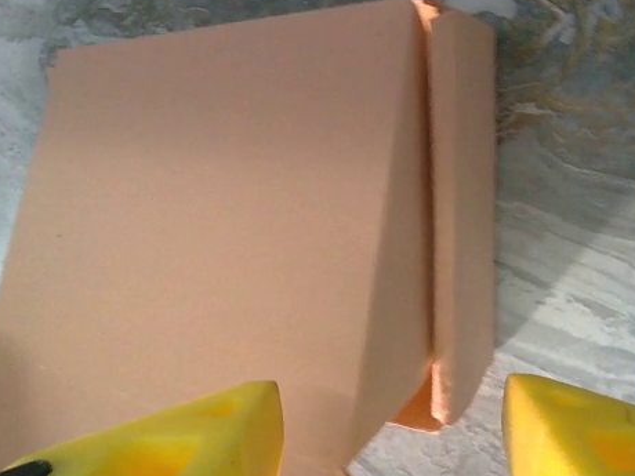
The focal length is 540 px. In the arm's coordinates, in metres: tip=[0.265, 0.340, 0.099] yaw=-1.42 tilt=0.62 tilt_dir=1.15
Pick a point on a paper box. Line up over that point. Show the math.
Paper box: at (257, 200)
Spot straight below the gripper: (529, 288)
Offset right in the picture ≈ -0.051 m
Offset up in the picture ≈ 0.031 m
Picture right, in the arm's axes = (cos(yaw), sin(yaw)) = (cos(-1.42), sin(-1.42)) = (0.150, -0.989)
Picture up, in the arm's axes = (-sin(yaw), cos(yaw)) = (0.989, 0.150)
Move = offset right * picture right + offset up * picture up = -0.051 * (0.150, -0.989) + 0.031 * (0.989, 0.150) = (0.023, 0.055) m
Target = tip + move = (0.265, 0.340) + (0.023, 0.055) = (0.288, 0.395) m
Length of the move = sqrt(0.023^2 + 0.055^2) = 0.060 m
Lined up before moving (within 0.02 m)? 0.060 >= 0.02, so no
